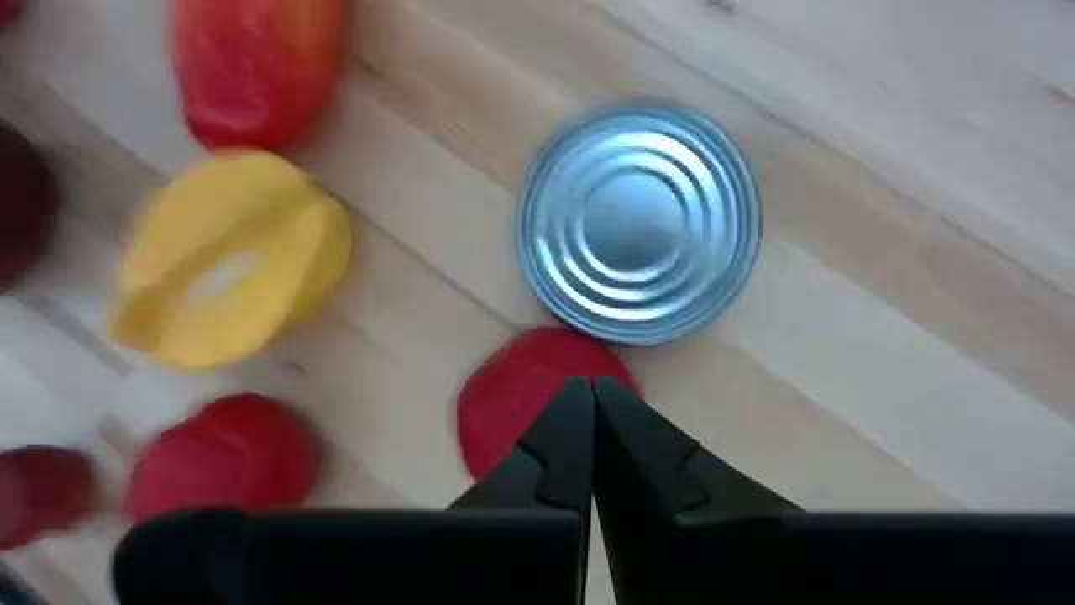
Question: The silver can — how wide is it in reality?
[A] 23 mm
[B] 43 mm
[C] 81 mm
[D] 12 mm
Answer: [C]

